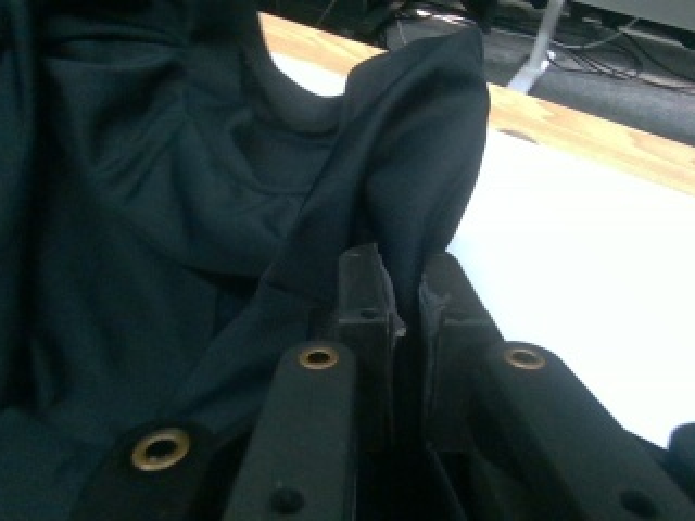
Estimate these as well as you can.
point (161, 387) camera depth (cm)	17
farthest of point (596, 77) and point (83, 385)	point (596, 77)
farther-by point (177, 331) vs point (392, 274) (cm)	7
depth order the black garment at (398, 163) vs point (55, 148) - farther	point (55, 148)
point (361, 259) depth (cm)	10
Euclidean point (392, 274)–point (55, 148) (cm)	14
